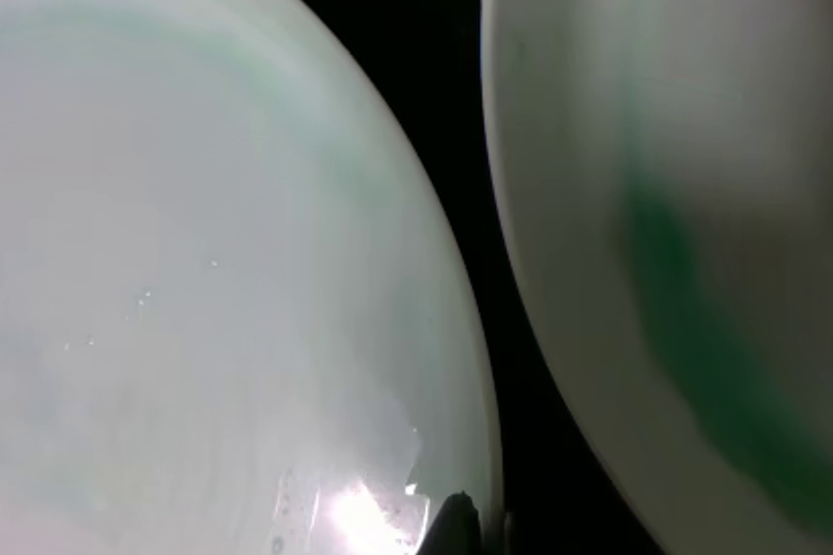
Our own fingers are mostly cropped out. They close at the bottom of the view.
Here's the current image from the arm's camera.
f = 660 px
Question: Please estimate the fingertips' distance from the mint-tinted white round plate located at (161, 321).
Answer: 0.070 meters

